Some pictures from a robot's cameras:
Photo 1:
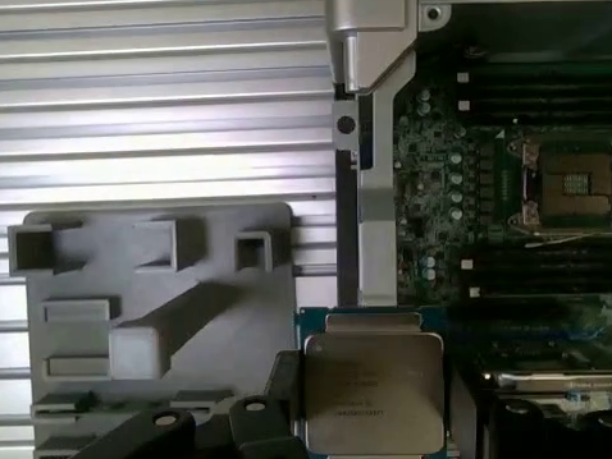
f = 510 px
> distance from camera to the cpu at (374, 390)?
14.5 centimeters
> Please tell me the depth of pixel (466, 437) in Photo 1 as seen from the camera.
12.1 centimeters
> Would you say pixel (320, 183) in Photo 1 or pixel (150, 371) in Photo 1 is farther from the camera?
Pixel (320, 183) in Photo 1
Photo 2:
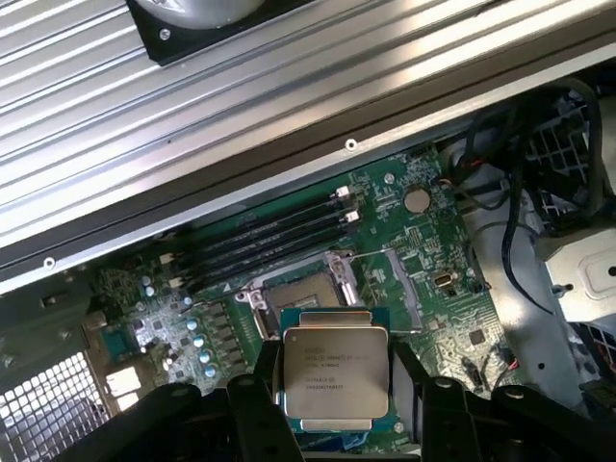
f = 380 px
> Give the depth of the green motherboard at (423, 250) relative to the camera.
30.8 centimeters
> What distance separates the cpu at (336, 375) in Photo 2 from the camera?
14.0 centimeters
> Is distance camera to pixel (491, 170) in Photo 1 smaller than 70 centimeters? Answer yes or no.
Yes
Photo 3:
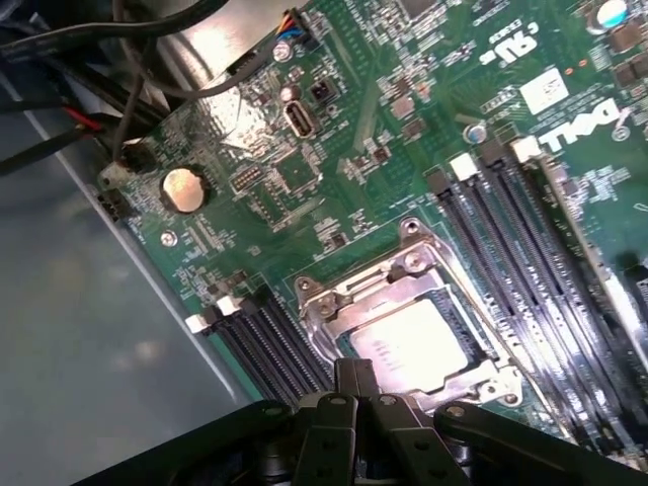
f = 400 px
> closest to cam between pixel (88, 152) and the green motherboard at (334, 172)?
The green motherboard at (334, 172)
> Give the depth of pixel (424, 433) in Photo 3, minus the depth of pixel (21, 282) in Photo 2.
-7.6 centimeters
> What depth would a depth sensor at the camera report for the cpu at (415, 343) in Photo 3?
17.8 centimeters
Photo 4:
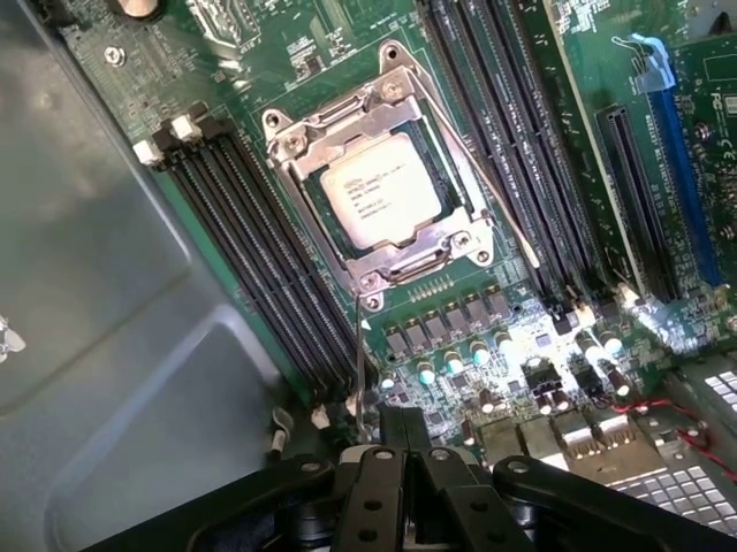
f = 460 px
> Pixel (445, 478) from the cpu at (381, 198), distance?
12.6 centimeters
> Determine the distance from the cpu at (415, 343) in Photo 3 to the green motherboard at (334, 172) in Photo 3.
8.4 centimeters
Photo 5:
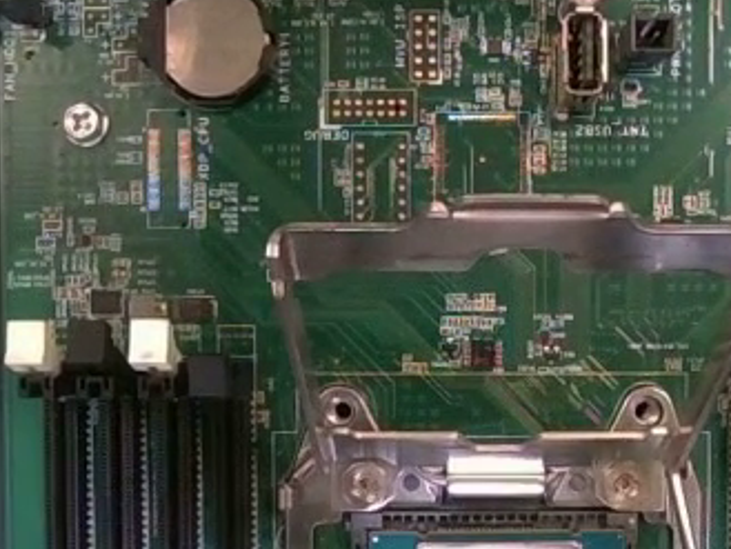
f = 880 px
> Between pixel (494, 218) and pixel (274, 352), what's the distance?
7.6 centimeters
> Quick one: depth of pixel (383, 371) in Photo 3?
18.5 centimeters
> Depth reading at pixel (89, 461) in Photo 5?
16.0 centimeters
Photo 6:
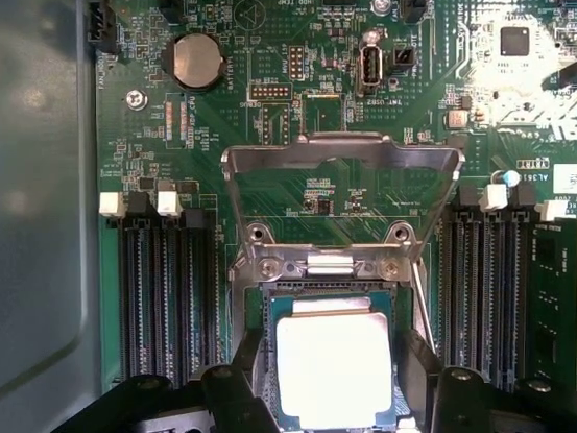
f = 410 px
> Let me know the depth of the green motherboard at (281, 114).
16.0 centimeters
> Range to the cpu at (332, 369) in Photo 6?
15.1 centimeters
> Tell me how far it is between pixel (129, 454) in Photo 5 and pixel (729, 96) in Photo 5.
12.7 centimeters
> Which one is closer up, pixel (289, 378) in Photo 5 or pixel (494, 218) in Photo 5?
Pixel (494, 218) in Photo 5
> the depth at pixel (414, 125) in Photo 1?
37.6 centimeters
